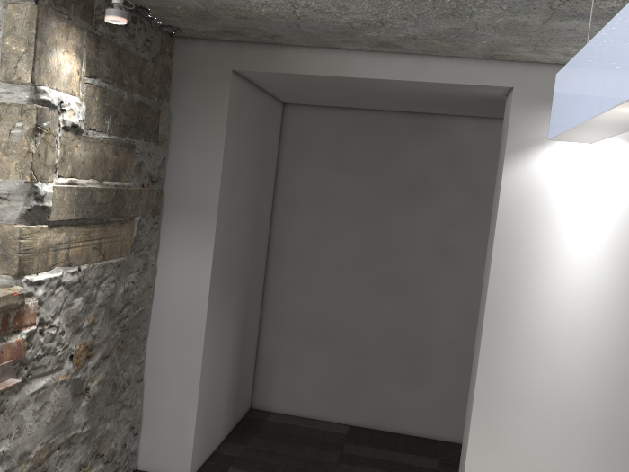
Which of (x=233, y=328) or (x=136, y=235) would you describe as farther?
(x=233, y=328)

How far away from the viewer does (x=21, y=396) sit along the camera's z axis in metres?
2.64

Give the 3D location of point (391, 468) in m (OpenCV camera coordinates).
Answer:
(0.42, 1.29, 4.45)

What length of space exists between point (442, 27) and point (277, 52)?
3.19 ft

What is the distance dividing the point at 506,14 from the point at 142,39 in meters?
1.49

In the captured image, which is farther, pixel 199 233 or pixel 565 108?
pixel 199 233

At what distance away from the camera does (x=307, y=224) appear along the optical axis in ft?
16.9

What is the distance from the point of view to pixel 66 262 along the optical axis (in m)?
2.88

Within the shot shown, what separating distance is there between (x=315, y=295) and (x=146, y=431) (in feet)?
5.27

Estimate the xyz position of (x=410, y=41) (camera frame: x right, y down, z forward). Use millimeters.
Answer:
(400, -816, 3388)

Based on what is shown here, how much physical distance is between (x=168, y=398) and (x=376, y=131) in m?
2.17

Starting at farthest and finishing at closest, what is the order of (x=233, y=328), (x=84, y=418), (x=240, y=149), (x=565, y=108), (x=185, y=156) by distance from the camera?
(x=233, y=328) > (x=240, y=149) > (x=185, y=156) > (x=84, y=418) > (x=565, y=108)

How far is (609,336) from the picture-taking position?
11.8 feet

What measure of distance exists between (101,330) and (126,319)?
0.28 metres

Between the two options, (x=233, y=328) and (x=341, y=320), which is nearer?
(x=233, y=328)

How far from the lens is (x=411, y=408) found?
5.11 meters

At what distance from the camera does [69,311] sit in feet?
9.67

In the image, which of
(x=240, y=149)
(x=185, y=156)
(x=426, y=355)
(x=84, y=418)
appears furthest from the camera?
(x=426, y=355)

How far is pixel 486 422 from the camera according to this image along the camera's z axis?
3.69 m

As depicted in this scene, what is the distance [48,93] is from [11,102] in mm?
125

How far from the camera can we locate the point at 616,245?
3578 mm

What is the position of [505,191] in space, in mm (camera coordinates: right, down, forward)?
(850, -197, 3633)

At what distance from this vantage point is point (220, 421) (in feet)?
14.5
